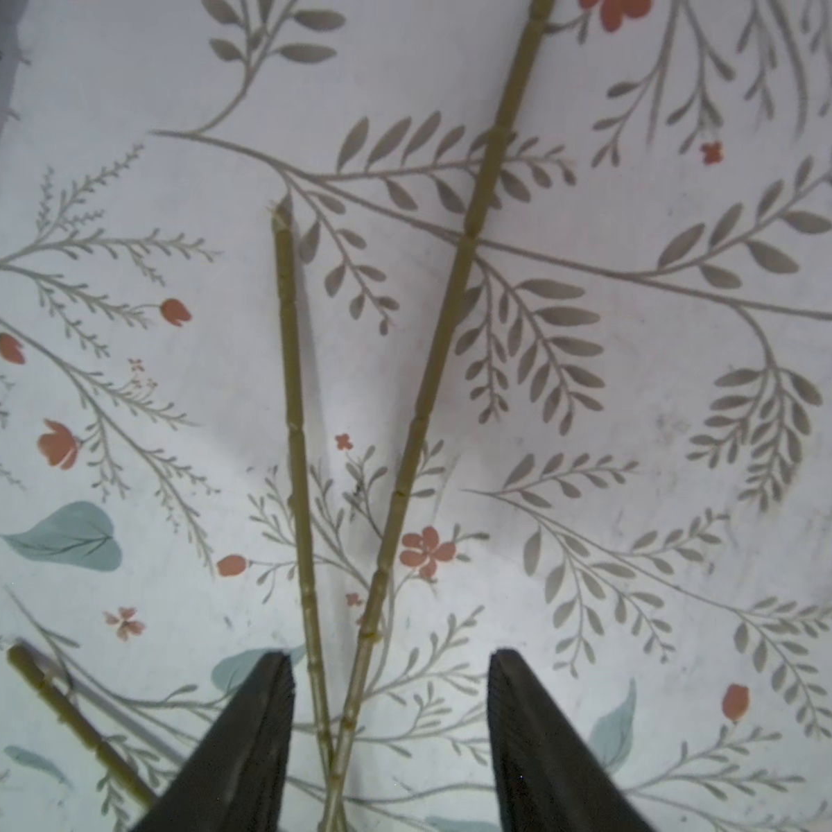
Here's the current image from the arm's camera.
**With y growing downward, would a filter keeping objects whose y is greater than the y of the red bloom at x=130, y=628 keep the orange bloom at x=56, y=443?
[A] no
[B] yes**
[A] no

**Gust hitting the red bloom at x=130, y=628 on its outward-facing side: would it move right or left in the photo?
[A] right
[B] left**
[A] right

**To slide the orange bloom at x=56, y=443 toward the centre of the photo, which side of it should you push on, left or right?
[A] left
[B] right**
[A] left

